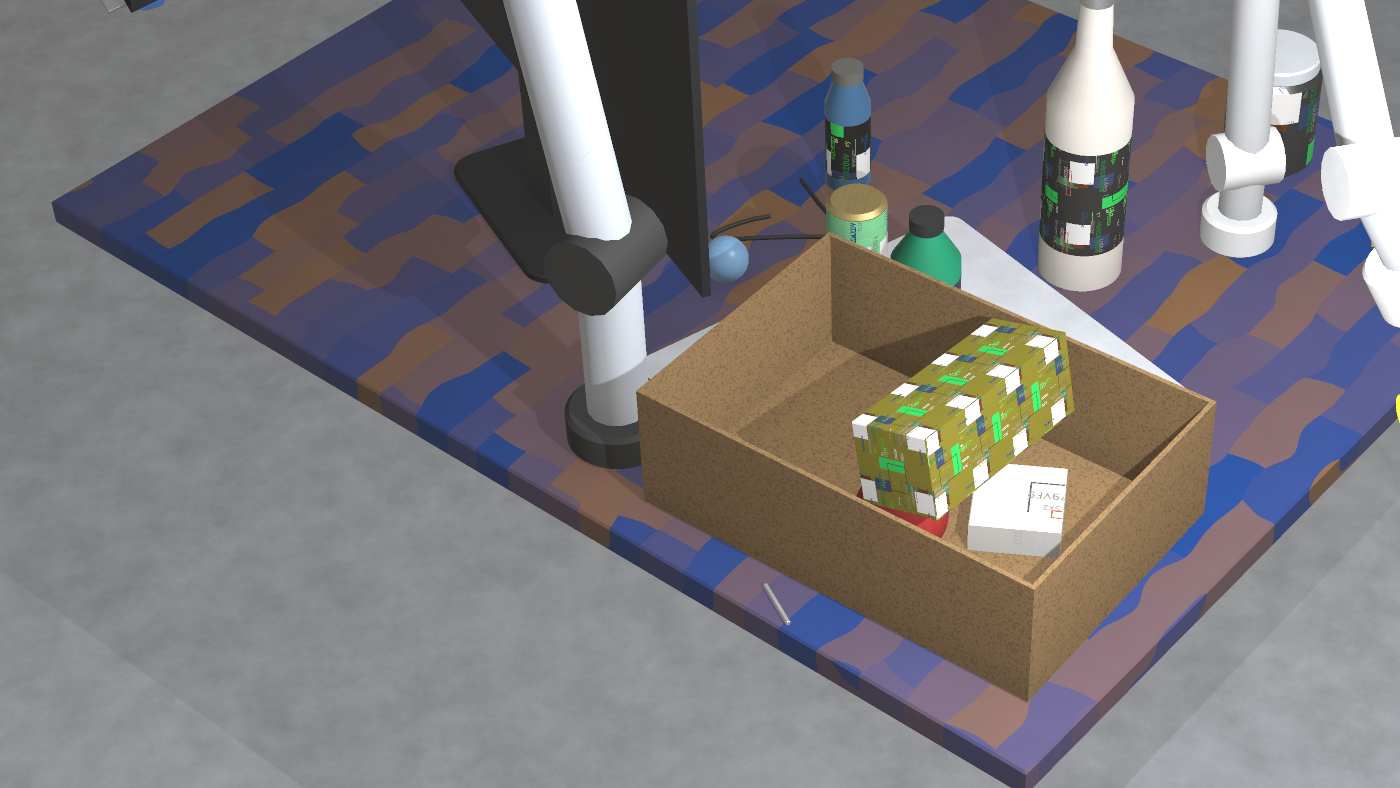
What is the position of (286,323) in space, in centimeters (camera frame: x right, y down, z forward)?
(-37.7, -6.4, 238.2)

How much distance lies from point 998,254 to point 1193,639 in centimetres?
104.8

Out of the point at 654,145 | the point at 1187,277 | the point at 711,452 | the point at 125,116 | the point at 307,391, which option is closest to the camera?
the point at 711,452

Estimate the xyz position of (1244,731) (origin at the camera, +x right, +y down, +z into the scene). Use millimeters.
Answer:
(662, 410, 3177)

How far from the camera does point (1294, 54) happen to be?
2430 mm

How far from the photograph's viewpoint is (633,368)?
216.8 centimetres

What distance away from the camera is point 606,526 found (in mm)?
2161

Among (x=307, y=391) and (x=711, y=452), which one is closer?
(x=711, y=452)

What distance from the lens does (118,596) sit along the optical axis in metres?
3.44

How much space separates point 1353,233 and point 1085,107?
33.7 centimetres

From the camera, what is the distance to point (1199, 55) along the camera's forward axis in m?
4.29

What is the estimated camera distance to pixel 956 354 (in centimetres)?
208.5

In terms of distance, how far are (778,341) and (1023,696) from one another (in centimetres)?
41.6

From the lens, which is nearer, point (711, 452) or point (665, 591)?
point (711, 452)

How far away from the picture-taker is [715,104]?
8.594 ft

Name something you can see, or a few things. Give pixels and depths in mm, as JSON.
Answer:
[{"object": "bottle", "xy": [847, 126], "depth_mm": 2447}, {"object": "box", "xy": [963, 418], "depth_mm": 2000}]

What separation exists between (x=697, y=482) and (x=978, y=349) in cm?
25.0

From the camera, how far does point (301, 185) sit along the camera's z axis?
8.346 feet
